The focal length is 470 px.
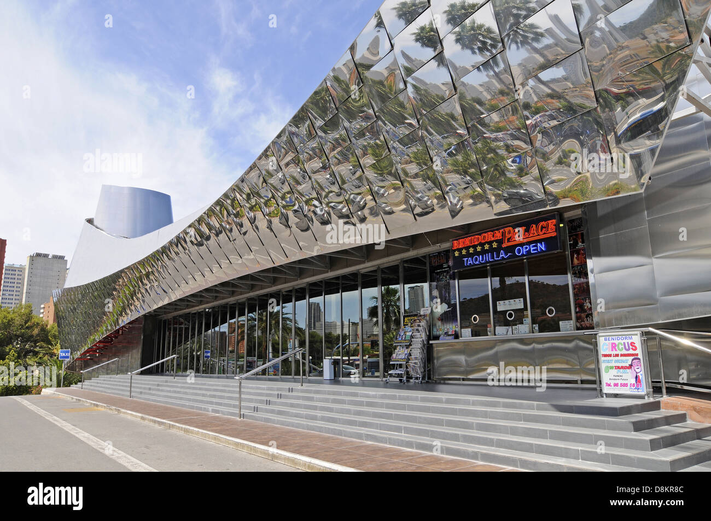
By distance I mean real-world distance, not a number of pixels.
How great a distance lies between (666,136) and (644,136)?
1379 mm

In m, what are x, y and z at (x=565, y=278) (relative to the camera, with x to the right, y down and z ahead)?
(4.68, 0.40, 10.53)

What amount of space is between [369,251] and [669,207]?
8.65m

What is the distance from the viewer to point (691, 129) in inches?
329

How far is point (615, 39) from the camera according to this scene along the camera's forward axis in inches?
280

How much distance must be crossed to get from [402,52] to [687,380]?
7875 mm

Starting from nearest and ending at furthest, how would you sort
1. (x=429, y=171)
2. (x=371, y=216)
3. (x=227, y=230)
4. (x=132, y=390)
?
1. (x=429, y=171)
2. (x=371, y=216)
3. (x=227, y=230)
4. (x=132, y=390)

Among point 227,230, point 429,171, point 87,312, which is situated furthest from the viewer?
point 87,312

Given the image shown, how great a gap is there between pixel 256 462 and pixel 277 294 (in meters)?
13.5

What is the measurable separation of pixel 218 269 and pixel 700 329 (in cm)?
1682

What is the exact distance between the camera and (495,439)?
6.73 meters

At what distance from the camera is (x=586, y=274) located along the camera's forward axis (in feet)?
33.4

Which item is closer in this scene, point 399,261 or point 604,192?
point 604,192

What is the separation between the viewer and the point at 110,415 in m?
15.6

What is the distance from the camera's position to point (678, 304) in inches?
322

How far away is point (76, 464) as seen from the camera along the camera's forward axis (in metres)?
7.33

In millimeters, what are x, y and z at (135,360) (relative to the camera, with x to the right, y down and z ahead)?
(-15598, 7109, 33594)

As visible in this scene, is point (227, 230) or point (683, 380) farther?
point (227, 230)

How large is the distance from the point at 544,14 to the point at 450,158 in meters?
3.32

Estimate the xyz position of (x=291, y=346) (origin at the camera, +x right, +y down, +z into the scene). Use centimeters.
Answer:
(-256, 345, 1900)

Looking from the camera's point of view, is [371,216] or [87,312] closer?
[371,216]

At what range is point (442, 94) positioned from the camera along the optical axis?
9.33m
